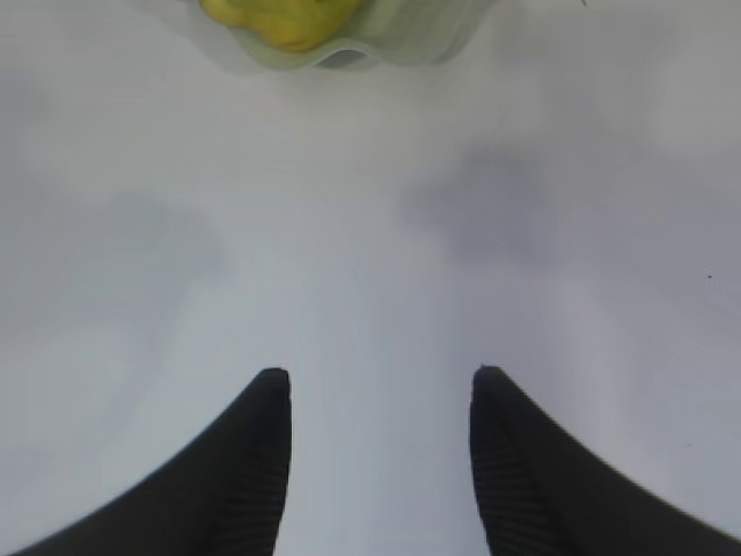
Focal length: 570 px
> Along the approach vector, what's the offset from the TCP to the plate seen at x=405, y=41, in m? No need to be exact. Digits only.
0.26
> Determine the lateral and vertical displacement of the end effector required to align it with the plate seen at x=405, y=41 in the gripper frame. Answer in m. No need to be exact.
right 0.02, up 0.07
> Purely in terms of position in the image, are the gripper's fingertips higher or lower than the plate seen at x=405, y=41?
lower
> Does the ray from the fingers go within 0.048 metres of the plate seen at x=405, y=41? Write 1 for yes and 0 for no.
0
